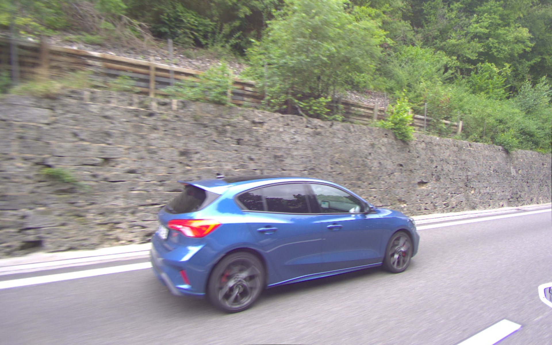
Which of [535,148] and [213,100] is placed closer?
[213,100]

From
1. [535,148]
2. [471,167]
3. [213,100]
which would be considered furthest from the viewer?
[535,148]

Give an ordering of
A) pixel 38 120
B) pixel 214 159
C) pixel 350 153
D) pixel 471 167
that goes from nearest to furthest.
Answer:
pixel 38 120
pixel 214 159
pixel 350 153
pixel 471 167

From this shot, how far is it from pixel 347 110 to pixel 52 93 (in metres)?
8.80

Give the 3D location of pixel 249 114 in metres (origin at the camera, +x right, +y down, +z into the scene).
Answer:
(-0.75, -1.53, 7.51)

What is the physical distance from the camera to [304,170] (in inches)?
316

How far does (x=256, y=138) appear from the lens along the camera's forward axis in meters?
7.44

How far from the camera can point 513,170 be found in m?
15.4

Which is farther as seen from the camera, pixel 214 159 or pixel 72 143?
pixel 214 159

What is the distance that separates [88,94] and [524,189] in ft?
66.6

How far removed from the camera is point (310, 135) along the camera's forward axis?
8.42m

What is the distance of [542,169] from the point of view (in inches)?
710

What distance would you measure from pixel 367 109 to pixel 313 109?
3145 millimetres

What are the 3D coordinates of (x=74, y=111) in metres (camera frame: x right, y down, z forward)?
(-4.02, -1.19, 5.59)

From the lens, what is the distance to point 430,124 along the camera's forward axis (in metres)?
13.0

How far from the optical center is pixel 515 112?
19659 mm

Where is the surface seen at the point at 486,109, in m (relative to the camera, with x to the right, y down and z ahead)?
(12.20, -3.64, 16.55)

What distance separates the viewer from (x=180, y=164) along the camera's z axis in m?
6.31

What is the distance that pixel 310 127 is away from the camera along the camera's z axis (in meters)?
8.53

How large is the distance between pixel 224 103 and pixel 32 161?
14.9 ft

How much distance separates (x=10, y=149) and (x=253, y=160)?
4685 millimetres

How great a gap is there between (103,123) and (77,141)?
1.86ft

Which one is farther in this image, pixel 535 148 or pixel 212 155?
pixel 535 148
